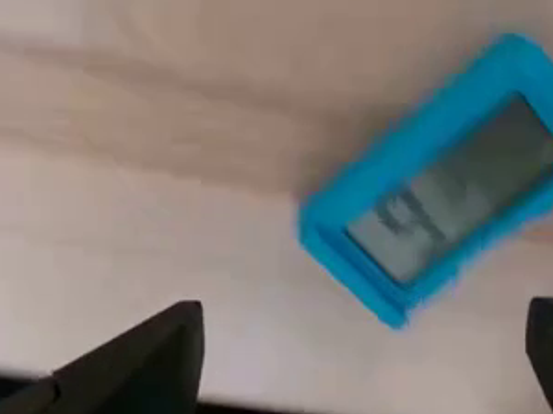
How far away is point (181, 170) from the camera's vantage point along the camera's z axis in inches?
5.54

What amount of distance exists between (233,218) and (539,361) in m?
0.076

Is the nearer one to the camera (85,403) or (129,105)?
(85,403)

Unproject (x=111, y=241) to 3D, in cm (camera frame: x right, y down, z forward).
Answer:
(-4.0, 0.9, 15.0)

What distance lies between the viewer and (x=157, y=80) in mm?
131

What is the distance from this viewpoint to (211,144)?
138 mm

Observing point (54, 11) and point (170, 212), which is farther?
point (170, 212)

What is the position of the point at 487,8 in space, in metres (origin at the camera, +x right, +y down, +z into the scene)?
(0.044, -0.041, 0.123)

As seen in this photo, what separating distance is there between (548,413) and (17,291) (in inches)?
6.13

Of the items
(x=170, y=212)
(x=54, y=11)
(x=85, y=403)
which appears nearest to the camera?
(x=85, y=403)

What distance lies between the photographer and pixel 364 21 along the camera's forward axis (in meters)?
0.125

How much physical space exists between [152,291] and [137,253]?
1.2cm

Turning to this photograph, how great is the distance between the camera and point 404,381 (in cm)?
16.9

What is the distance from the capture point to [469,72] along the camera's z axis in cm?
12.4

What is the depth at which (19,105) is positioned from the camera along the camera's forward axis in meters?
0.134

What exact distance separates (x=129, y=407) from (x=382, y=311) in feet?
0.240

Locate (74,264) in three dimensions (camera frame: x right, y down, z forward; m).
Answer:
(-0.050, 0.014, 0.153)

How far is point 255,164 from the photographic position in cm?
14.0

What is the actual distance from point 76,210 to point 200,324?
0.055 meters

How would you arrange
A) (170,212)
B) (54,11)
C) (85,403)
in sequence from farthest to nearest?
(170,212)
(54,11)
(85,403)

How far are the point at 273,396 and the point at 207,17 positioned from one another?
0.348 feet

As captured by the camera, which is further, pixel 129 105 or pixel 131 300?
pixel 131 300

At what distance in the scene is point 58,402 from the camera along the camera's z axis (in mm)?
69
